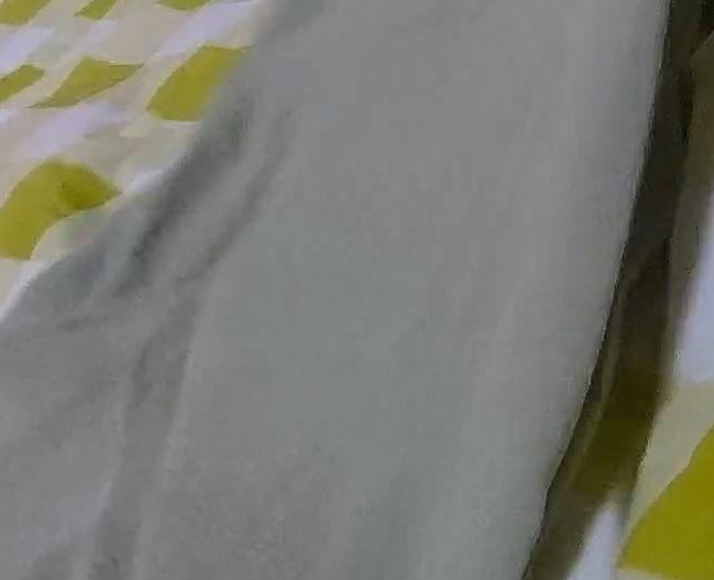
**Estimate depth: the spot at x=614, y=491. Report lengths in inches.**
6.8 in.

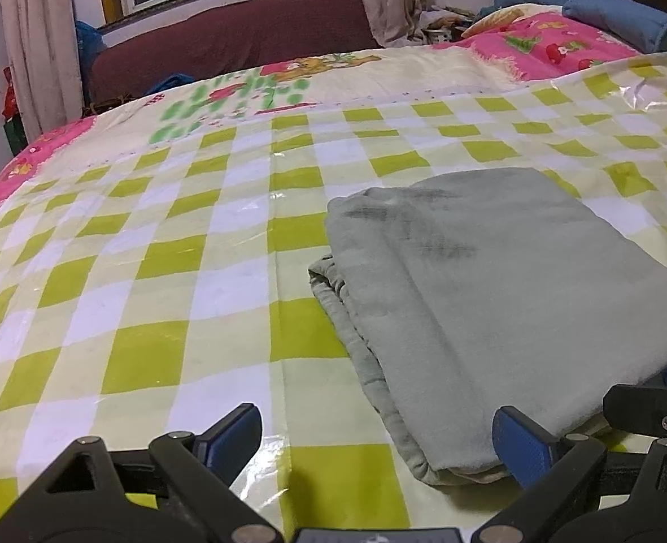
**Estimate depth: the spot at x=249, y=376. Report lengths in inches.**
8.7 in.

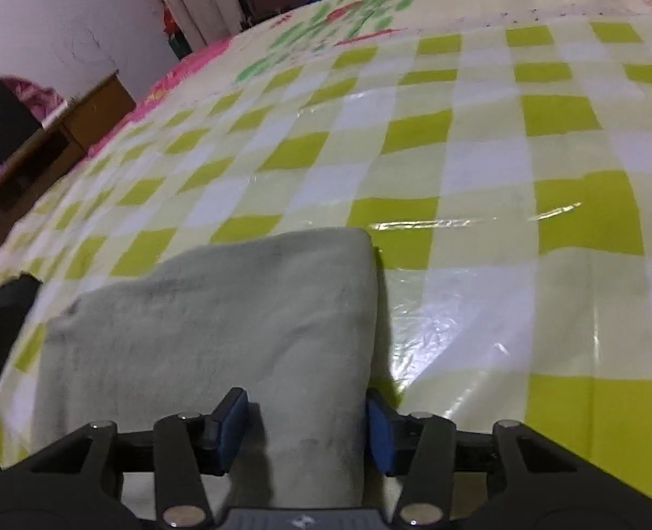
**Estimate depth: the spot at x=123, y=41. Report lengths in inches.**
75.8 in.

